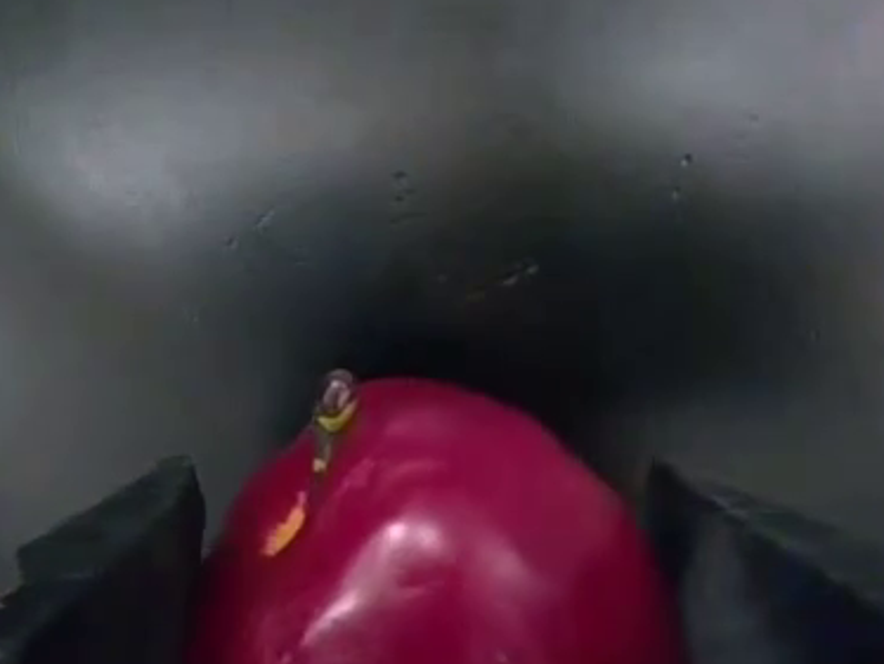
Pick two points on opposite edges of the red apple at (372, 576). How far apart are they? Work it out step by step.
True size ≈ 5.6 cm
Endpoints: (204, 576), (660, 576)
Size in pixels = 660 − 204 = 456 px
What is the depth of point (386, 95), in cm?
11.7
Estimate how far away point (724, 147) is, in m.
0.112
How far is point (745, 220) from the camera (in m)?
0.115
